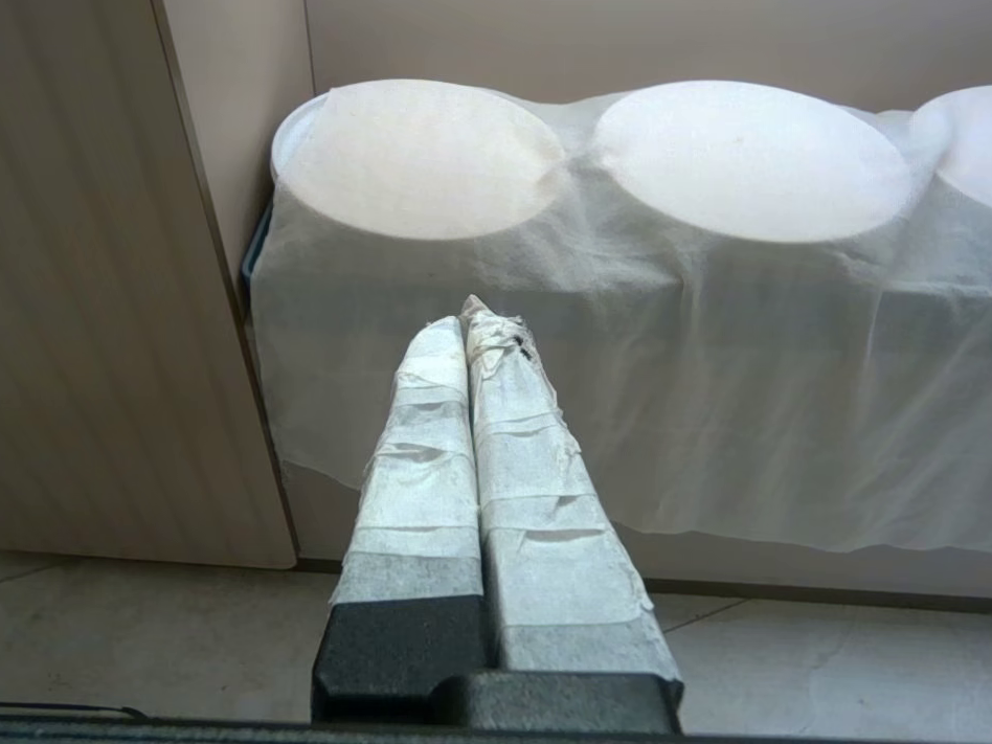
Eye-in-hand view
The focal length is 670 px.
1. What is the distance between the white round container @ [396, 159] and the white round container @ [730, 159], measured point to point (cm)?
26.4 cm.
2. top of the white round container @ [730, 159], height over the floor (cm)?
47.2 cm.
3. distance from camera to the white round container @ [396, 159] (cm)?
52.9 cm.
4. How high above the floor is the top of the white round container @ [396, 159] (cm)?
47.3 cm.
